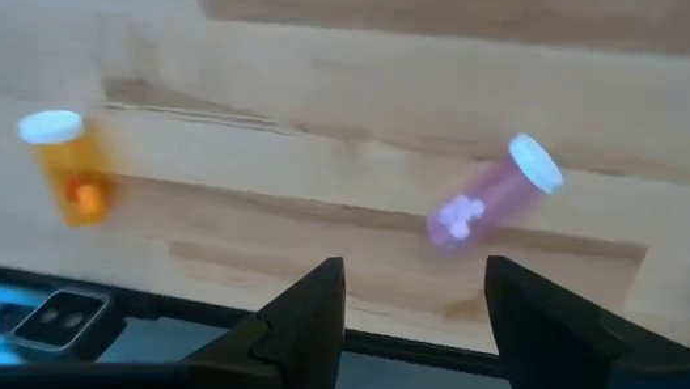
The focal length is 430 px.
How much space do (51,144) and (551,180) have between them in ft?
0.834

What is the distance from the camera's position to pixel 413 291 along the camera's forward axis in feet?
0.820

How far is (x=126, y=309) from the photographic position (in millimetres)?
313

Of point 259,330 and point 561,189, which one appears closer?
point 259,330

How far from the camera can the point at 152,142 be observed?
0.242 m

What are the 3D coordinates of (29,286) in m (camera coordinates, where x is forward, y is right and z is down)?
(0.330, -0.233, 0.068)

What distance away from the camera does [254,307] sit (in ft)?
0.956

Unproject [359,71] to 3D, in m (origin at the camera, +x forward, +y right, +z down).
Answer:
(0.192, 0.007, -0.056)

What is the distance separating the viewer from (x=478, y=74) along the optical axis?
0.180 meters

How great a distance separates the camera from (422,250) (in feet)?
0.766

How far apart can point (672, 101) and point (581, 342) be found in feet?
0.510

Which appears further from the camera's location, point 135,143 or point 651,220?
point 135,143

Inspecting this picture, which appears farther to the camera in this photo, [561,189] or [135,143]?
[135,143]

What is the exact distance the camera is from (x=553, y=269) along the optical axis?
21.8 cm

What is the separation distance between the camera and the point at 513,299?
0.086 m

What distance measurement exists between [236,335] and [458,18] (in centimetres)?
15.4

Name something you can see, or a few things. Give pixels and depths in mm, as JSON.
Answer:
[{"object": "pink bottle", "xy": [494, 193], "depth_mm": 205}]

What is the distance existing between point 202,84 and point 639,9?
0.636 feet
